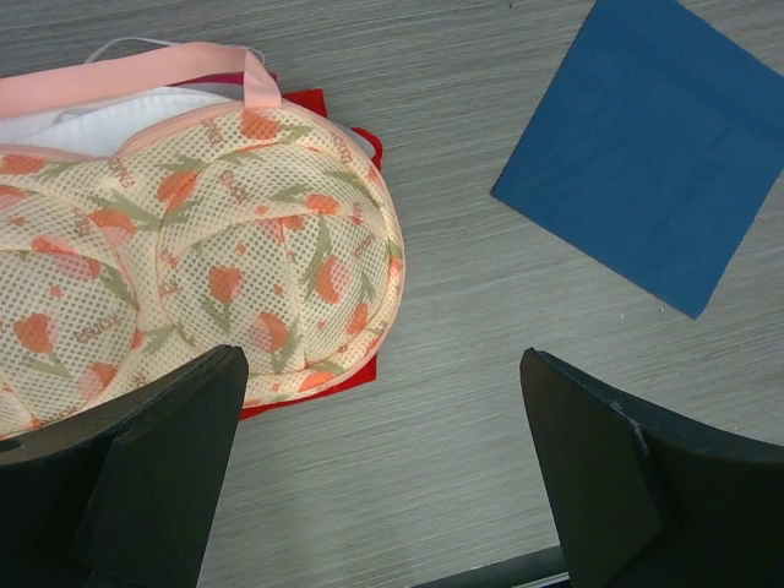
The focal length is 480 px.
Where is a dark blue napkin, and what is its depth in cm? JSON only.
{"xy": [646, 159], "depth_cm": 37.1}
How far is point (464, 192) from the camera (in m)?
0.36
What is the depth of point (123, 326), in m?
0.26
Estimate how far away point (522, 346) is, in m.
0.37
